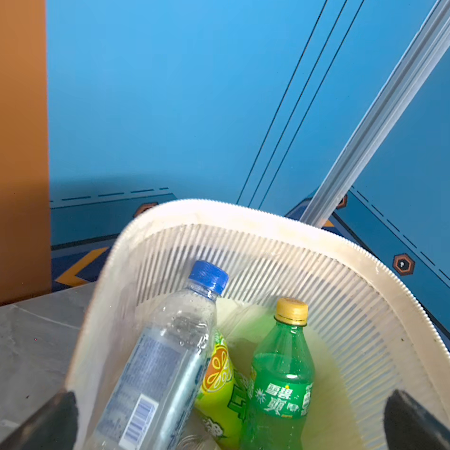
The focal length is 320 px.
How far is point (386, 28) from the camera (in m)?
0.509
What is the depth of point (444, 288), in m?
0.619
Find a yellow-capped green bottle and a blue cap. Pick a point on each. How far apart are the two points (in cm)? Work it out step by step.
Yellow-capped green bottle: at (282, 360), depth ≈ 29.4 cm
Blue cap: at (206, 273), depth ≈ 26.7 cm
Gap in the image plane ≈ 10.4 cm
Depth gap = 29.4 - 26.7 = 2.7 cm
Straight-line distance = √(gap in the image plane² + depth gap²) = √(10.4² + 2.7²) = 10.7 cm
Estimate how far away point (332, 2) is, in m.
0.418
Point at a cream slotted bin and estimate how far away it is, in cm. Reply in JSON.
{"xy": [279, 258], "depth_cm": 29.2}
